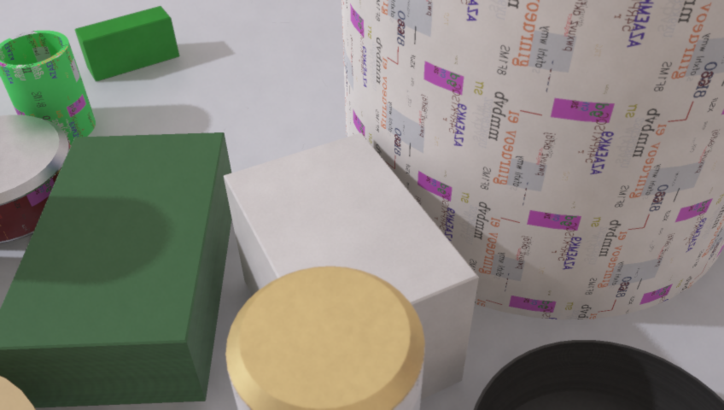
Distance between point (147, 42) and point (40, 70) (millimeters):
111
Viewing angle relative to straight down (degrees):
46
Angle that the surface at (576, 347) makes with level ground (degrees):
86
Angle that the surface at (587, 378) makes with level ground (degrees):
67
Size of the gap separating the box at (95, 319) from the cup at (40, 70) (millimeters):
62
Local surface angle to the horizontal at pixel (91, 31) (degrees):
0
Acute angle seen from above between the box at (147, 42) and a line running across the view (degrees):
32
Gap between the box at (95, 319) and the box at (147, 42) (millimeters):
133
